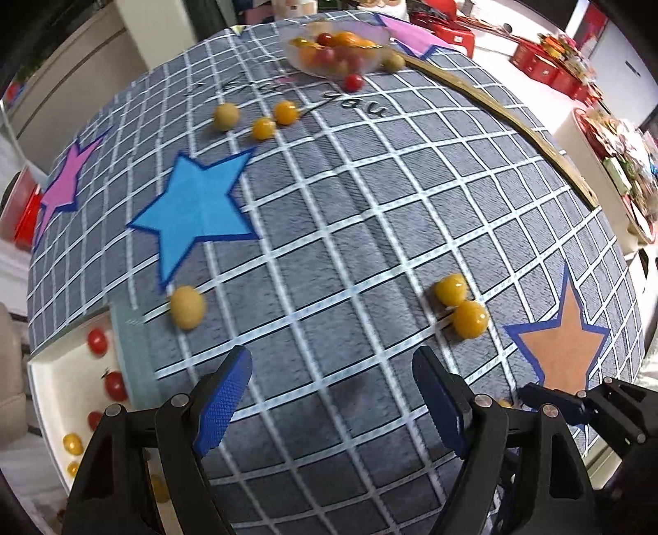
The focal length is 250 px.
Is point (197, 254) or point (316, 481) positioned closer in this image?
point (316, 481)

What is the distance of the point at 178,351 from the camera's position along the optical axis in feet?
0.474

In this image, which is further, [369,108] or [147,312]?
[369,108]

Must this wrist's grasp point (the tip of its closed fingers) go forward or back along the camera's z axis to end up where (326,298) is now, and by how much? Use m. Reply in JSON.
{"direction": "forward", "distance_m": 0.022}

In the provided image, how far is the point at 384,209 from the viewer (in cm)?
16.6

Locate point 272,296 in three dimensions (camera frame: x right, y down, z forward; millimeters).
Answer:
(-36, 10, 153)

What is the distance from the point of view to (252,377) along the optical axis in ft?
0.463

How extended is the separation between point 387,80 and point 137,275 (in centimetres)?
31.0

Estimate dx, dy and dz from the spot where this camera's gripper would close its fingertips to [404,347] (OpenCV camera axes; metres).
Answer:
(0.043, 0.005, 0.012)

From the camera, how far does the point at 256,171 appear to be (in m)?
0.178

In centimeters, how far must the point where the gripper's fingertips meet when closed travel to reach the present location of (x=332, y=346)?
1.5

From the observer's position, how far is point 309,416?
0.442 ft

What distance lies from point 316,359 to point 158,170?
0.222m

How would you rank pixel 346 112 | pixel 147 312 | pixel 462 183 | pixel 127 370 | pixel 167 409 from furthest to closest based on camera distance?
1. pixel 346 112
2. pixel 462 183
3. pixel 147 312
4. pixel 127 370
5. pixel 167 409

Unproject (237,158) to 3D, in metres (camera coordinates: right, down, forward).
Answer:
(-0.078, -0.101, 0.182)

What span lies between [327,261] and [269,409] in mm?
98

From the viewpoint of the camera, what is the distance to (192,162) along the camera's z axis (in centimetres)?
18.4

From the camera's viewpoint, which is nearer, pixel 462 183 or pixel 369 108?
pixel 462 183

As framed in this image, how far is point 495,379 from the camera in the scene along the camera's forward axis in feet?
0.447

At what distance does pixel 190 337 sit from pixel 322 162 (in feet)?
0.514

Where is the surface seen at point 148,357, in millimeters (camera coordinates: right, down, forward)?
(-128, 54, 139)

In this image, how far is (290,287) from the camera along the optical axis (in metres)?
0.154

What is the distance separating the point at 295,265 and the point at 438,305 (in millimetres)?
94

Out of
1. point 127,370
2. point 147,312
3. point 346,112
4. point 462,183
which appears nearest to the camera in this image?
point 127,370

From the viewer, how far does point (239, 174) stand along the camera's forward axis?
0.178 metres

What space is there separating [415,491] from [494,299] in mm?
142

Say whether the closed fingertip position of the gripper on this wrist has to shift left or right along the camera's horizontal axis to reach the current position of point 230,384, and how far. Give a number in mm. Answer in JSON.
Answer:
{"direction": "left", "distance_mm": 40}
